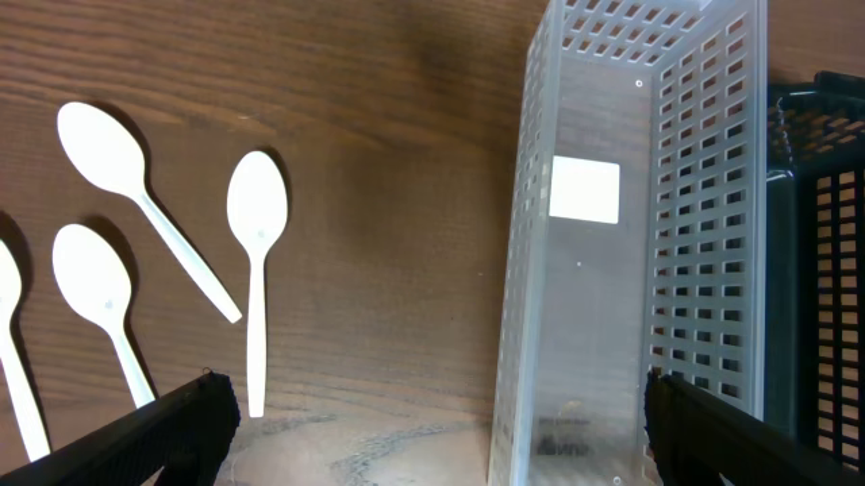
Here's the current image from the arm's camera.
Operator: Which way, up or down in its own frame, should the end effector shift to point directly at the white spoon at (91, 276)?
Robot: down
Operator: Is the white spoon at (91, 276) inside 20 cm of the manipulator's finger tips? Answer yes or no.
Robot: no
